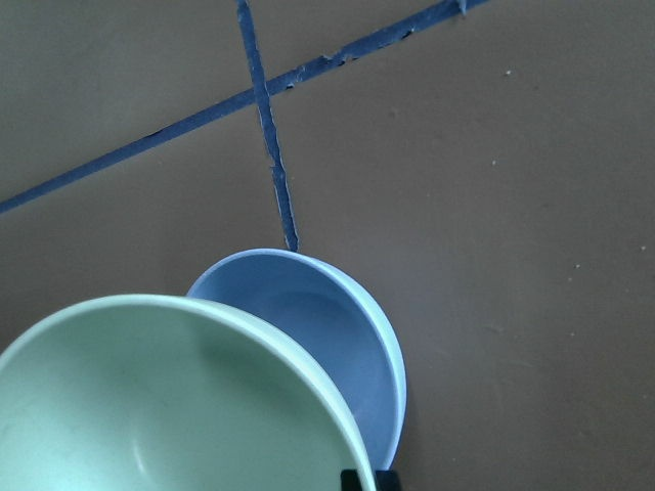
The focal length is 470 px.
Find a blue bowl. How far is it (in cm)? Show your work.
Pixel: (292, 291)
Endpoints: (234, 253), (404, 411)
Size in pixels = √((404 − 234)² + (411 − 253)²) = 232 px
Physical size ≈ 12.5 cm
Distance from the camera = focal length × physical size / size in pixels = 470 × 12.5 / 232 = 25.3 cm
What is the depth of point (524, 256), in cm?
23.6
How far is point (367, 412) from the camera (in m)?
0.265
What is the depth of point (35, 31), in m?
0.400
